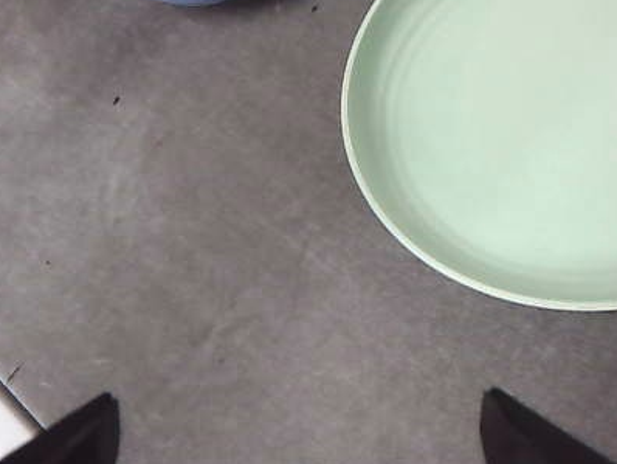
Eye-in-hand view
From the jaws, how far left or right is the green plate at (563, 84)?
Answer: right by 11.9 centimetres
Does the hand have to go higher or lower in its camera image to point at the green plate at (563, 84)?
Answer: up
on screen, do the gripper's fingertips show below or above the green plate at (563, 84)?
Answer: below
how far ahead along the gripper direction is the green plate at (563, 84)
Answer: 21.7 centimetres
